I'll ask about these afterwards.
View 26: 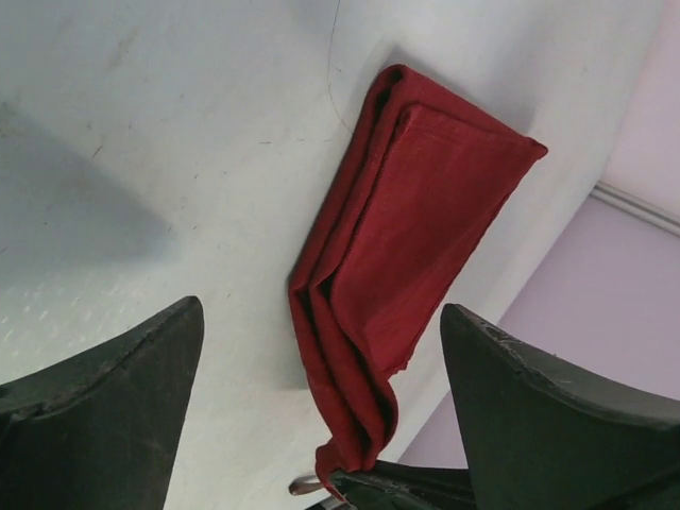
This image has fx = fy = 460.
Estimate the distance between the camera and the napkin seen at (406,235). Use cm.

26.9

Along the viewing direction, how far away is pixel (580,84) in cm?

42.8

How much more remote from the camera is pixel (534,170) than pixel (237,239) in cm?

30.0

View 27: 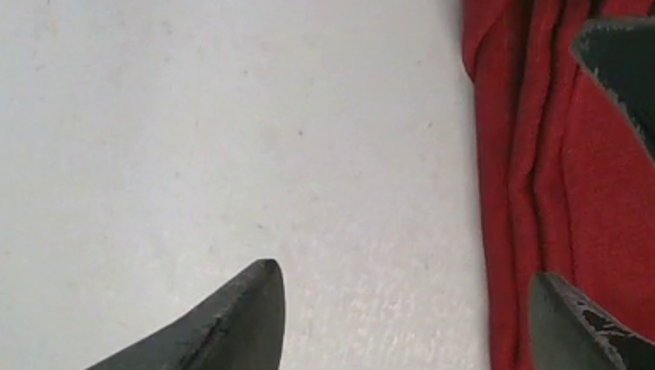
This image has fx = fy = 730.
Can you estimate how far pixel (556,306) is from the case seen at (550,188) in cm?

16.9

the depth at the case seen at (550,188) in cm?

27.7

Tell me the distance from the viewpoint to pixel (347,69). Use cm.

26.1

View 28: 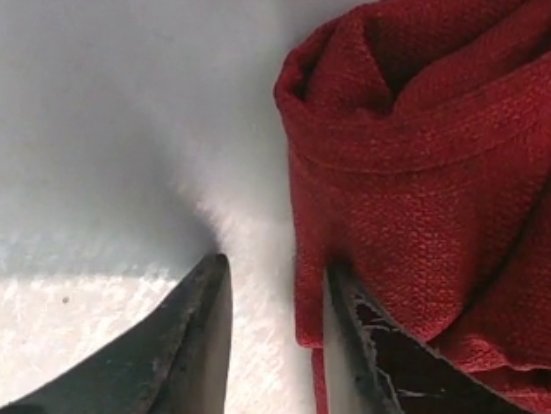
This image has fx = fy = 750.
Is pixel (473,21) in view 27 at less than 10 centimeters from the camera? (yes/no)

No.

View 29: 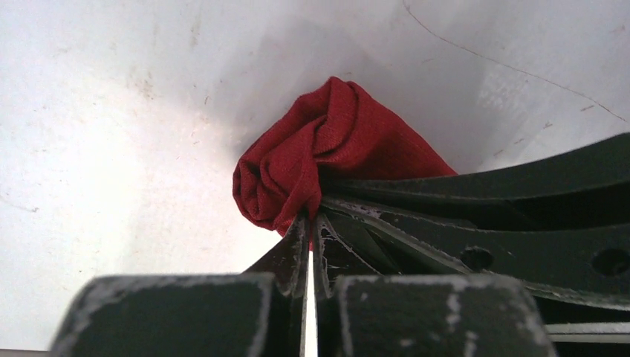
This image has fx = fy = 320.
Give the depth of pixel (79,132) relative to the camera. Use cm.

13.3

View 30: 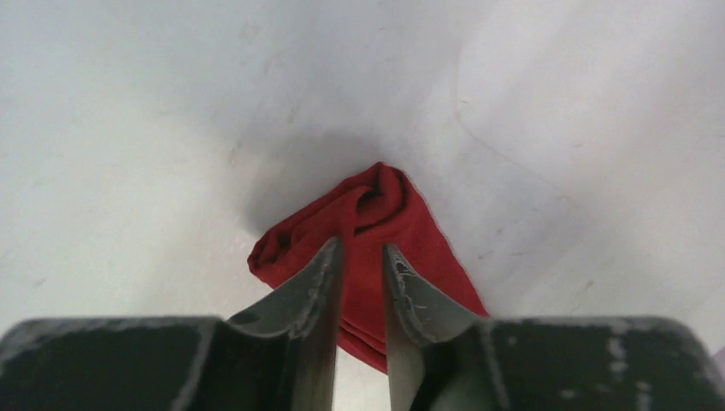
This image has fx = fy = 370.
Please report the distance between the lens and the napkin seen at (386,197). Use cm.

17.5

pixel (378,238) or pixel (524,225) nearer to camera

pixel (378,238)

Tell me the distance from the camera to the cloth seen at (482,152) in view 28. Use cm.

11.1

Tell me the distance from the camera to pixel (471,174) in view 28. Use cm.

11.3

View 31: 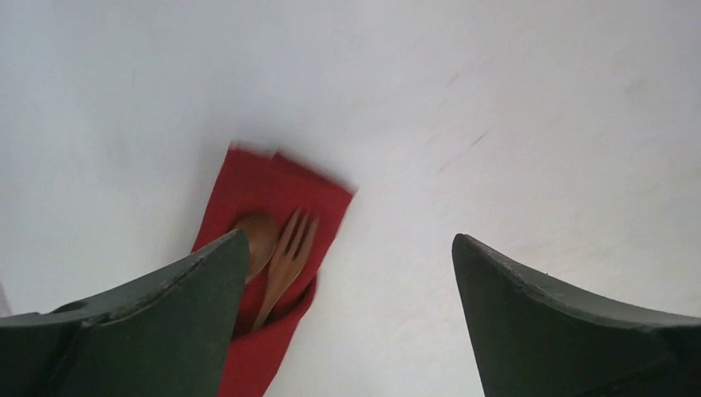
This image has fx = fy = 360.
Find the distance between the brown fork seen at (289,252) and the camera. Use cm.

24.9

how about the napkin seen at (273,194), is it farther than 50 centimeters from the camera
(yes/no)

No.

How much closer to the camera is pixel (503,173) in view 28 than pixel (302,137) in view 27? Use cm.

15.0

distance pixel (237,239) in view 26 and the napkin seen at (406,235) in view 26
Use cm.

12.2

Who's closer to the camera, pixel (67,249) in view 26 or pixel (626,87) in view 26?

pixel (67,249) in view 26

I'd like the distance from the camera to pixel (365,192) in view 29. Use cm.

13.9

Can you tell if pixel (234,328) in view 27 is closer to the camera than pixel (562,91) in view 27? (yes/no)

Yes.

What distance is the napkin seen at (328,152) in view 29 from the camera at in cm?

13.2

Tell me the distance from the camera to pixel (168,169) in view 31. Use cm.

26.1

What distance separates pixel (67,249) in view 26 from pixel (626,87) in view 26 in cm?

70.0

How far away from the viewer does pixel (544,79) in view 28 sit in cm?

11.0

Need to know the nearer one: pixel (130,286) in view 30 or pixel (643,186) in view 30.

pixel (130,286) in view 30

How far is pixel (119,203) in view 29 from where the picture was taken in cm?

16.0

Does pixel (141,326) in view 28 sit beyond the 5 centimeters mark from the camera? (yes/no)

Yes.

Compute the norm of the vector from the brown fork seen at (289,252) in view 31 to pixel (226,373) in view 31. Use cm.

9.8

